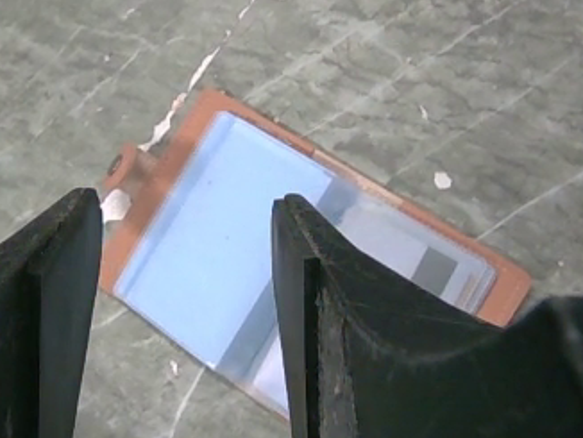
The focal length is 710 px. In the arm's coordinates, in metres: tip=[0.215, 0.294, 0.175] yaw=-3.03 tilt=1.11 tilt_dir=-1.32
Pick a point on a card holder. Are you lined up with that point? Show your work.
Card holder: at (226, 120)
Going straight down, the gripper lands at: (309, 233)
Offset right in the image ≈ -0.035 m
Offset up in the image ≈ 0.050 m
Image right, in the arm's axes = (cos(yaw), sin(yaw)) = (cos(-3.03), sin(-3.03)) = (-0.994, -0.111)
Image up, in the arm's axes = (-sin(yaw), cos(yaw)) = (0.111, -0.994)
Move = offset right × image right + offset up × image up = -0.035 × (-0.994, -0.111) + 0.050 × (0.111, -0.994) = (0.040, -0.046) m
Target = tip + move = (0.215, 0.294) + (0.040, -0.046) = (0.255, 0.248) m
Length of the move = √(0.040² + (-0.046)²) = 0.061 m
Lined up (within 0.02 m)? 0.061 ≥ 0.02, so no
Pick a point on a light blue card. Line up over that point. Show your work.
Light blue card: at (217, 260)
Going straight down, the gripper lands at: (309, 233)
Offset right in the image ≈ -0.037 m
Offset up in the image ≈ -0.011 m
Image right, in the arm's axes = (cos(yaw), sin(yaw)) = (cos(-3.03), sin(-3.03)) = (-0.994, -0.111)
Image up, in the arm's axes = (-sin(yaw), cos(yaw)) = (0.111, -0.994)
Move = offset right × image right + offset up × image up = -0.037 × (-0.994, -0.111) + (-0.011) × (0.111, -0.994) = (0.036, 0.015) m
Target = tip + move = (0.215, 0.294) + (0.036, 0.015) = (0.251, 0.309) m
Length of the move = √(0.036² + 0.015²) = 0.039 m
Already lined up (within 0.02 m)? 0.039 ≥ 0.02, so no
